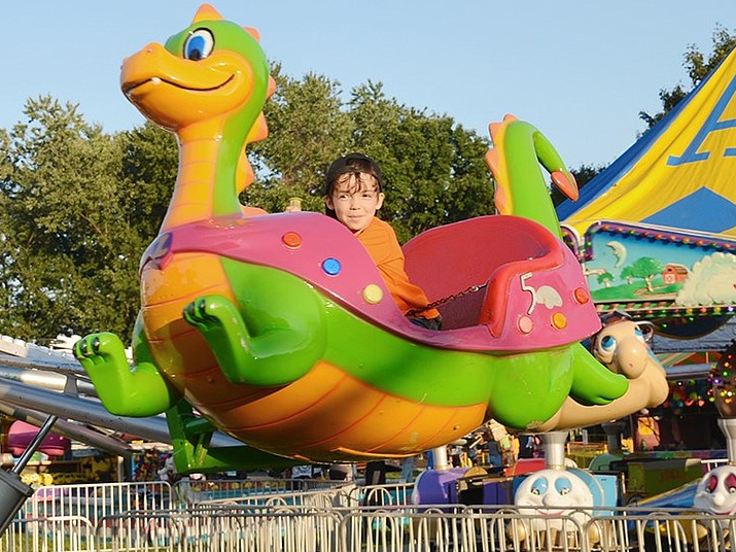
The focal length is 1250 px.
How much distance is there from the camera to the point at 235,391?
305cm

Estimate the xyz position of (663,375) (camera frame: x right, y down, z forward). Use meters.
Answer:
(1.09, 0.37, 4.61)

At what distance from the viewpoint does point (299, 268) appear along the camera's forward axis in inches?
120

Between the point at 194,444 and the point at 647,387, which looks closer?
the point at 194,444

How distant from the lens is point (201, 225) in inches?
124

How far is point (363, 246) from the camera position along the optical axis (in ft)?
10.8

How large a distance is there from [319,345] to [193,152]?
2.25 ft

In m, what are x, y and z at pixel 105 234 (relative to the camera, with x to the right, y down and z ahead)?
(-6.22, -0.99, 29.74)

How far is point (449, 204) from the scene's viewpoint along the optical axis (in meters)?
30.0

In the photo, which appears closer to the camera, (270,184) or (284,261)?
(284,261)

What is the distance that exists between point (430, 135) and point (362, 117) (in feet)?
17.3

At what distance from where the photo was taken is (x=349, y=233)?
323 cm

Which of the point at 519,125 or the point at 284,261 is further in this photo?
the point at 519,125

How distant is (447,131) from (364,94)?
6529mm

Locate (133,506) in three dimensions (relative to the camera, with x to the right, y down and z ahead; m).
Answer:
(-3.04, 2.97, 16.28)

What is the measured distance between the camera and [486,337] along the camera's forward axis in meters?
3.29

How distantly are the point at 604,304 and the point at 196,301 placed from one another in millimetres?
7749

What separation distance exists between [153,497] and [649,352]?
10.6 meters

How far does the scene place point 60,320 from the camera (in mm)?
29477

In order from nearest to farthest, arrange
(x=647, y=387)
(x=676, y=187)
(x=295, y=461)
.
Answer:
(x=295, y=461)
(x=647, y=387)
(x=676, y=187)

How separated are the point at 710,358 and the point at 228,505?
14978 millimetres

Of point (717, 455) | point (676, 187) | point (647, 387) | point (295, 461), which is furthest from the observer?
point (717, 455)

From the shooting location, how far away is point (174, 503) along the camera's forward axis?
1445cm
